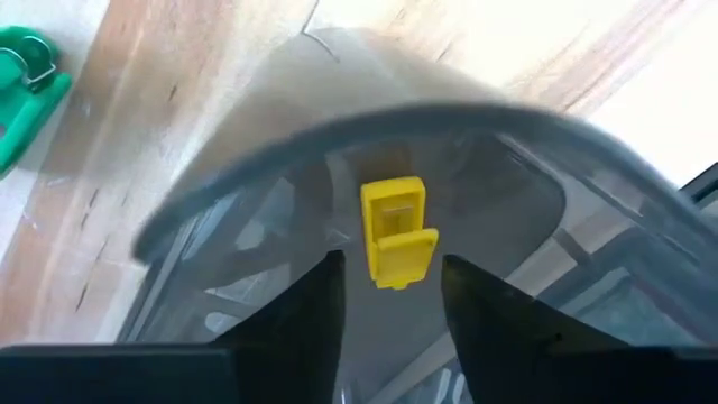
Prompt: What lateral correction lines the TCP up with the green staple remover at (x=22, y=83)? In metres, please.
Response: 0.091 to the left

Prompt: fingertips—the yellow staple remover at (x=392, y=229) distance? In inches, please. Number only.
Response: 0.5

